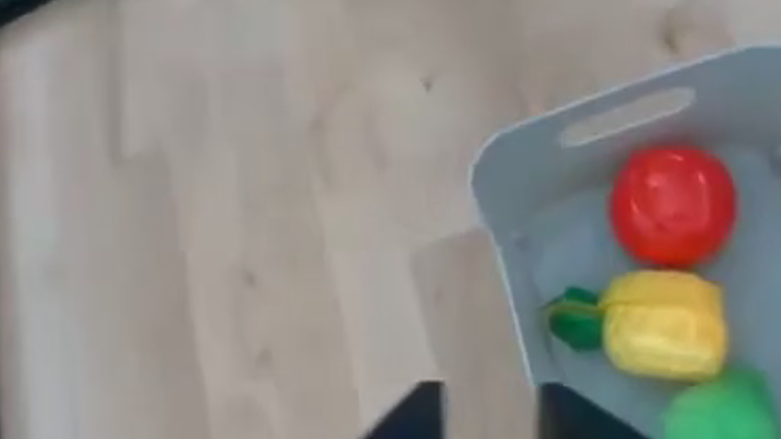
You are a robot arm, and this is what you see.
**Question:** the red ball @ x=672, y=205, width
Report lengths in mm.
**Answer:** approx. 52 mm

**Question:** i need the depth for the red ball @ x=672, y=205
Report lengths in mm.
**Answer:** approx. 285 mm

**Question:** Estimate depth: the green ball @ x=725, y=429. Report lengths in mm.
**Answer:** approx. 258 mm

